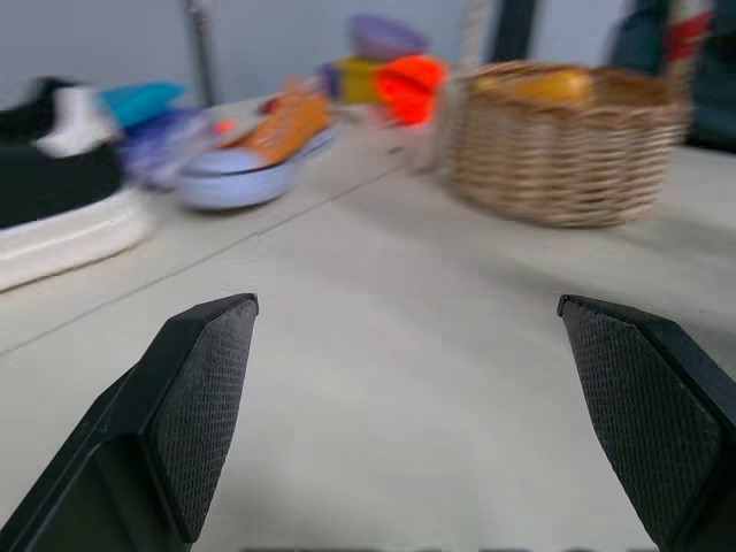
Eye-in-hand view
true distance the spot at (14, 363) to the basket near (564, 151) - 374 millimeters
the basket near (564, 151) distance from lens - 340 millimeters
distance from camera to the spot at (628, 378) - 76 millimeters
